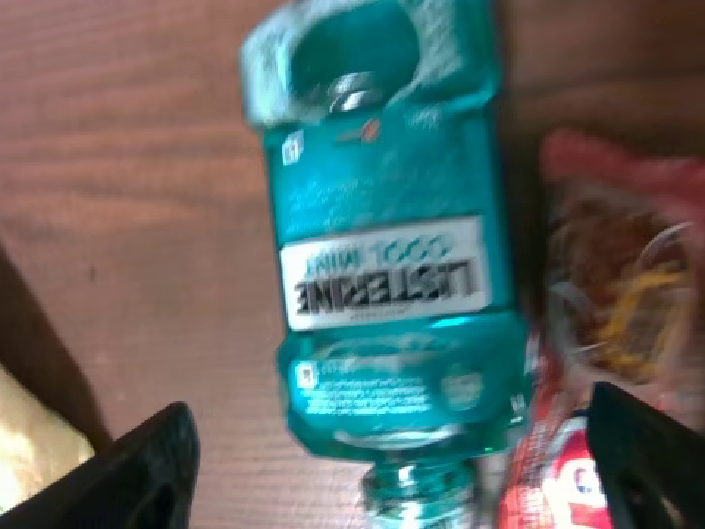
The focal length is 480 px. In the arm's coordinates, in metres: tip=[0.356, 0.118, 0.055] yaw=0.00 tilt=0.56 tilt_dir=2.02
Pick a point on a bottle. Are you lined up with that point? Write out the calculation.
Bottle: at (373, 75)
Spot straight below the gripper: (403, 409)
Offset right in the image ≈ -0.008 m
Offset up in the image ≈ 0.087 m
Image right, in the arm's axes = (cos(yaw), sin(yaw)) = (cos(0.00), sin(0.00)) = (1.000, 0.000)
Image up, in the arm's axes = (-sin(yaw), cos(yaw)) = (0.000, 1.000)
Move = offset right × image right + offset up × image up = -0.008 × (1.000, 0.000) + 0.087 × (0.000, 1.000) = (-0.008, 0.087) m
Target = tip + move = (0.356, 0.118) + (-0.008, 0.087) = (0.348, 0.205) m
Distance to move = √((-0.008)² + 0.087²) = 0.087 m
Lined up (within 0.02 m)? 0.087 ≥ 0.02, so no
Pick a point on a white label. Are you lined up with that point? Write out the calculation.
White label: at (406, 272)
Spot straight below the gripper: (403, 409)
Offset right in the image ≈ 0.001 m
Offset up in the image ≈ 0.034 m
Image right, in the arm's axes = (cos(yaw), sin(yaw)) = (cos(0.00), sin(0.00)) = (1.000, 0.000)
Image up, in the arm's axes = (-sin(yaw), cos(yaw)) = (0.000, 1.000)
Move = offset right × image right + offset up × image up = 0.001 × (1.000, 0.000) + 0.034 × (0.000, 1.000) = (0.001, 0.034) m
Target = tip + move = (0.356, 0.118) + (0.001, 0.034) = (0.357, 0.152) m
Distance to move = √(0.001² + 0.034²) = 0.034 m
Lined up (within 0.02 m)? 0.034 ≥ 0.02, so no
